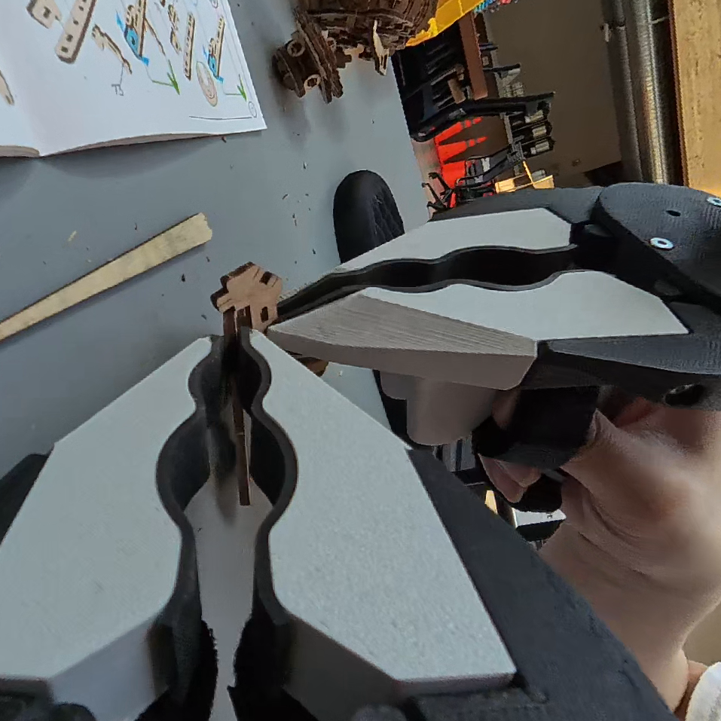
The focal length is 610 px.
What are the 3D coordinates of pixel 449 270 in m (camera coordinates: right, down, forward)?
(0.022, -0.025, 0.181)

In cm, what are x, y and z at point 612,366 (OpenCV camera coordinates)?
(5.6, 0.2, 15.8)

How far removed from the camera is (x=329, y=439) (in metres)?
0.098

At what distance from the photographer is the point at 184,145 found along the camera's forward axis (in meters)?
0.190

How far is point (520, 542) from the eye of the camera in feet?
0.277

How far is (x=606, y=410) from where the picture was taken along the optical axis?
0.213 meters

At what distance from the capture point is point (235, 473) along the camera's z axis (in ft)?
0.590

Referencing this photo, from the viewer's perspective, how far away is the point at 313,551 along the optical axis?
78 mm

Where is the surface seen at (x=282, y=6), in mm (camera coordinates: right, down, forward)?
(-46, -187, 330)

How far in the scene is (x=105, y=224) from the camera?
0.464 feet

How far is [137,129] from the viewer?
0.491 ft

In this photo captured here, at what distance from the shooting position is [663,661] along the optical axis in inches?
10.69
